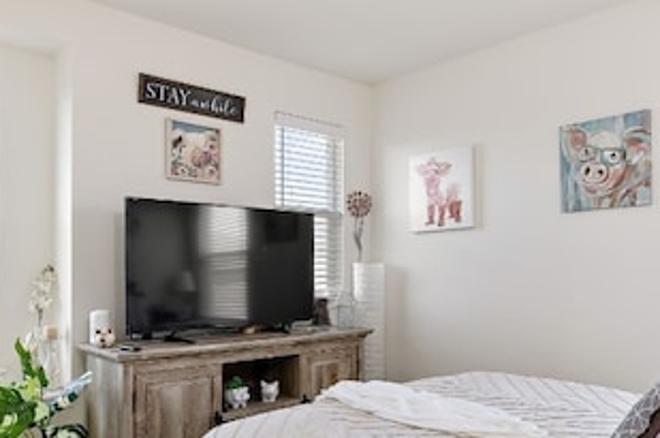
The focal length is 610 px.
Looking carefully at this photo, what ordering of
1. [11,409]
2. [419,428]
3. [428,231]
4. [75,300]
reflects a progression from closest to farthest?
[419,428], [11,409], [75,300], [428,231]

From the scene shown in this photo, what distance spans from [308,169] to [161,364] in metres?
1.89

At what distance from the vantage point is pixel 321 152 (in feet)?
14.8

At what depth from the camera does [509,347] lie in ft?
12.0

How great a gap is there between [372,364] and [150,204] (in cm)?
195

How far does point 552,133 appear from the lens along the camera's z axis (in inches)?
139

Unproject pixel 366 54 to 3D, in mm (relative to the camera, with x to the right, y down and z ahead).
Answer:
(256, -1074, 4135)

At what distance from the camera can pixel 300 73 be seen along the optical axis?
4370 millimetres

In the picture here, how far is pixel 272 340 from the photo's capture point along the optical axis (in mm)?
3432

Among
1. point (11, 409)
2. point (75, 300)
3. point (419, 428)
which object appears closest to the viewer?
point (419, 428)

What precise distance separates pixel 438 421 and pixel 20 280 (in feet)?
8.57

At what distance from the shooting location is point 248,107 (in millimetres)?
4084

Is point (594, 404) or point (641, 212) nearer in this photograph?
point (594, 404)

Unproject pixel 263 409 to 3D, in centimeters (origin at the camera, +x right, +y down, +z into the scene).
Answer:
(-37, 108, 337)

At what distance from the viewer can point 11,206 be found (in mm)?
3444

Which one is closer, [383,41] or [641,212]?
[641,212]

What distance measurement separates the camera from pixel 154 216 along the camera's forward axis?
10.9ft

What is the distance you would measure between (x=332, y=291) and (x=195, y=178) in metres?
1.33

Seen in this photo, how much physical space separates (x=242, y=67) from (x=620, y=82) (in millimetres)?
2287

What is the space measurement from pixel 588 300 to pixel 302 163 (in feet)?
7.03

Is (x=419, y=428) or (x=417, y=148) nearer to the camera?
(x=419, y=428)

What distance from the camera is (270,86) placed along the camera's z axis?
4206 mm

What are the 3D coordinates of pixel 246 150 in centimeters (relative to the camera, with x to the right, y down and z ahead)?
(-53, -43, 404)
